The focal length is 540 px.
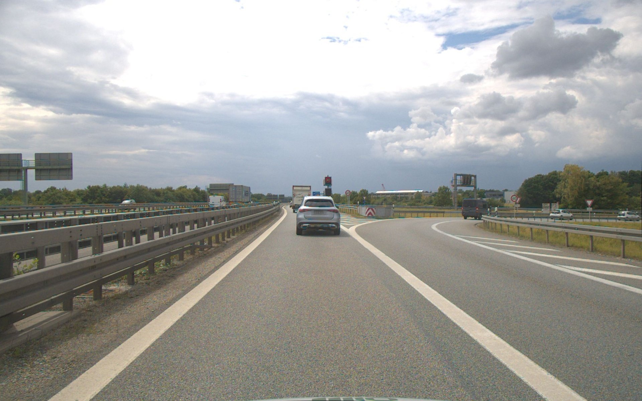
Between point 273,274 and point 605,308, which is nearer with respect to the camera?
point 605,308

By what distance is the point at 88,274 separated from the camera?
283 inches

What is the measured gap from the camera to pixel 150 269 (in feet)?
38.7

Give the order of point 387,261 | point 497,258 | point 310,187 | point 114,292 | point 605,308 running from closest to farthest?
point 605,308 → point 114,292 → point 387,261 → point 497,258 → point 310,187

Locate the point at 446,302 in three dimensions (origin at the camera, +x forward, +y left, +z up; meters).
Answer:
(8.00, -1.79, -1.49)

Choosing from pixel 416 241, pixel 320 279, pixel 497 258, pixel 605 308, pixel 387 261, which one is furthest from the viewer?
pixel 416 241

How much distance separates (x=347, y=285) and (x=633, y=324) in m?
4.47

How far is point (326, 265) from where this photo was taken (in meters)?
12.3

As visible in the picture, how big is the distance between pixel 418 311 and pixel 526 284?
333cm

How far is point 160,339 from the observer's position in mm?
5872

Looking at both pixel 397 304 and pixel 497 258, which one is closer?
pixel 397 304

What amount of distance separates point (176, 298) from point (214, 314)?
4.57 feet

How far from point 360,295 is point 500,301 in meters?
2.13

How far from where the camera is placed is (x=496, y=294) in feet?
28.5

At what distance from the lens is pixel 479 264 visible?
1270cm

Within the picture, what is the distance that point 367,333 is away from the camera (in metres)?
6.07

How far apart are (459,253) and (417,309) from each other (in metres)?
8.32

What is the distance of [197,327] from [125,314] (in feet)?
4.73

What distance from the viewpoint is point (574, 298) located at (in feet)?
27.7

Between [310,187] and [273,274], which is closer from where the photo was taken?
[273,274]

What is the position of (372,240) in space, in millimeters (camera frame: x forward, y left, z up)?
(19920, -1694, -1517)

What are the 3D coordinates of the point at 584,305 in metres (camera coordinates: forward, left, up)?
(7.93, -3.79, -1.52)

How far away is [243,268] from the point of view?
11.8 meters
